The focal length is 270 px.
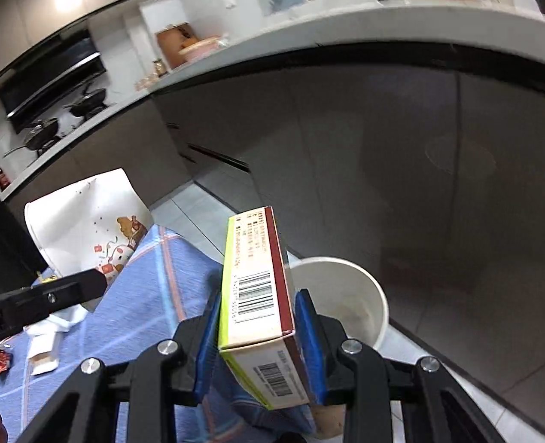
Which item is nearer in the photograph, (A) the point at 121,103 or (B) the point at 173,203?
(A) the point at 121,103

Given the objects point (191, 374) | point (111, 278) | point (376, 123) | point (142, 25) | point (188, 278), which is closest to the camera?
point (191, 374)

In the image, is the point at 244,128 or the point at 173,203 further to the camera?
the point at 173,203

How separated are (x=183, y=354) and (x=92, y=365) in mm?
32

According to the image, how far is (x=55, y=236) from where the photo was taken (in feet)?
0.420

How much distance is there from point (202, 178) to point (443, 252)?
4.634 feet

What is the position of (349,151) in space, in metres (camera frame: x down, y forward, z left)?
(-0.132, 0.471, -0.145)

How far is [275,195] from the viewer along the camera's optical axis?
866mm

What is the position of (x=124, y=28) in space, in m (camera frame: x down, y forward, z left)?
(-1.601, 1.477, 1.186)

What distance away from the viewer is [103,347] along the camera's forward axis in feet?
0.815

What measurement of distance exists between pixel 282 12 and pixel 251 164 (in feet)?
2.689

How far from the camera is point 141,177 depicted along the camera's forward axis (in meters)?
1.627

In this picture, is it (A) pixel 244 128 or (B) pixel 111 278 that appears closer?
(B) pixel 111 278

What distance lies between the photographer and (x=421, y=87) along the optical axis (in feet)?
0.900

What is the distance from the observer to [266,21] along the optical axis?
107.5cm

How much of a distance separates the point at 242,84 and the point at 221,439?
707mm

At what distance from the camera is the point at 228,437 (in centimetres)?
21.7

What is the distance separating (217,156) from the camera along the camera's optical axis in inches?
43.04

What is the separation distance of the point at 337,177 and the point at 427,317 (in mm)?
411

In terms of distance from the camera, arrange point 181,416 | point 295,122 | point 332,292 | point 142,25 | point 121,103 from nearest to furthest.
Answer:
point 181,416 → point 332,292 → point 295,122 → point 121,103 → point 142,25

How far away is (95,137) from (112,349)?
1586 mm

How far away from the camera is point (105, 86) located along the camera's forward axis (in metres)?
1.613

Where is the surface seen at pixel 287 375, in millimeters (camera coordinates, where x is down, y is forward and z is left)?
(71, 107, -8)
